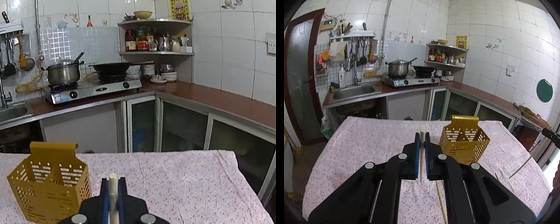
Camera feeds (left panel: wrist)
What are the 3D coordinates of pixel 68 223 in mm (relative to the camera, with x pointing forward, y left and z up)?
(62, 27, -45)

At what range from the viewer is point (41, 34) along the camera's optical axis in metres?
1.377

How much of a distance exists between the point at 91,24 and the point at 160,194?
5.555ft

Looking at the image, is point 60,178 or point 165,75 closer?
point 60,178

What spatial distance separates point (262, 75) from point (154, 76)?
1082mm

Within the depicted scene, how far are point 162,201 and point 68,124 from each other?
962mm

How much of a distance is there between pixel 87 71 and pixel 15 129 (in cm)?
92.3

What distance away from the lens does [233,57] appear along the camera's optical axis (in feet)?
4.773

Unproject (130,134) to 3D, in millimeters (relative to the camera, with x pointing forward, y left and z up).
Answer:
(1490, 60, -180)

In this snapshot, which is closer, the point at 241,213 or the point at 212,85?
the point at 241,213

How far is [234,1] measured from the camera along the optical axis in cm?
126.7

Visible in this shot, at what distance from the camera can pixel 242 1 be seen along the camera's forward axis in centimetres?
120.5

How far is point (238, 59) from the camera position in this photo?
142.5 cm

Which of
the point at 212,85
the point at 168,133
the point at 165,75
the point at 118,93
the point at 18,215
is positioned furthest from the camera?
the point at 165,75

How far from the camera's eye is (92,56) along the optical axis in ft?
5.706

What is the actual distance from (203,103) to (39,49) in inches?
53.24

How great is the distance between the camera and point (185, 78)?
6.406 feet

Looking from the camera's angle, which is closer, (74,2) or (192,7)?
(74,2)

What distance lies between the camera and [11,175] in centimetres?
29.4

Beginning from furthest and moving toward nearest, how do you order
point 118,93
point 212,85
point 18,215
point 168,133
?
point 212,85 → point 168,133 → point 118,93 → point 18,215

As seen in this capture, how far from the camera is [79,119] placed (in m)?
1.247

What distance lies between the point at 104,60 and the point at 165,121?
86.6 cm

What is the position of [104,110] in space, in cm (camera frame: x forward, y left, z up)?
(135.5, 24.6, 1.1)
